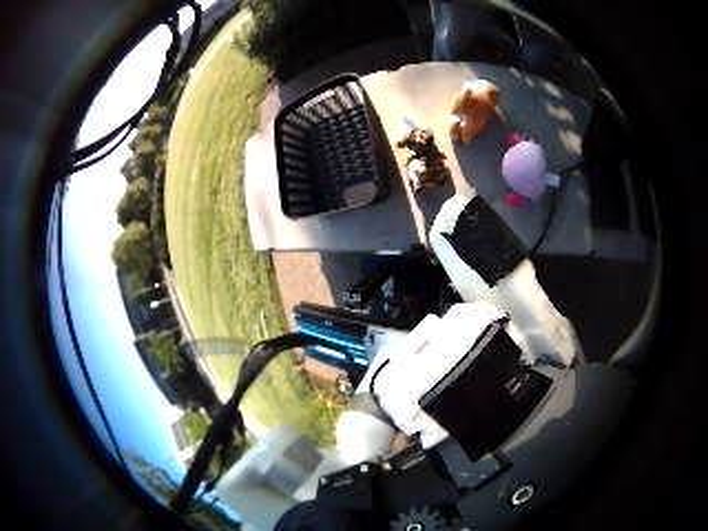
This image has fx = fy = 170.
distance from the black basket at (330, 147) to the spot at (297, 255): 107 cm
